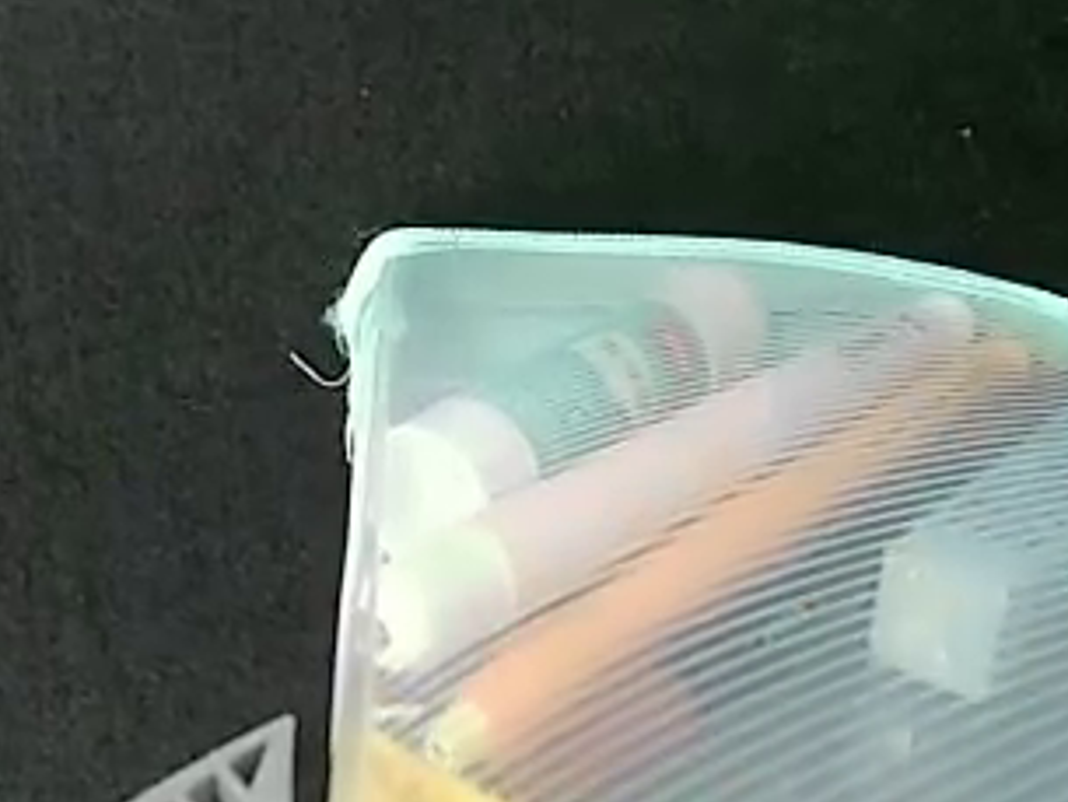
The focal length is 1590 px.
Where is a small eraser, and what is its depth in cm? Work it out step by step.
Position in the image: (943, 600)
Edge pixels: (877, 590), (1002, 624)
Size in the image = sqrt((1002 - 877)**2 + (624 - 590)**2) = 130 px
Physical size ~ 1.6 cm
Depth = focal length * physical size / size in the image = 1590 * 1.6 / 130 = 19.6 cm
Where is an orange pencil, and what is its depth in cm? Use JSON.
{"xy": [716, 576], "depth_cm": 20.5}
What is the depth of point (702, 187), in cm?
23.4
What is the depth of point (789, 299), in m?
0.220
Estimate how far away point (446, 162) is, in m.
0.235
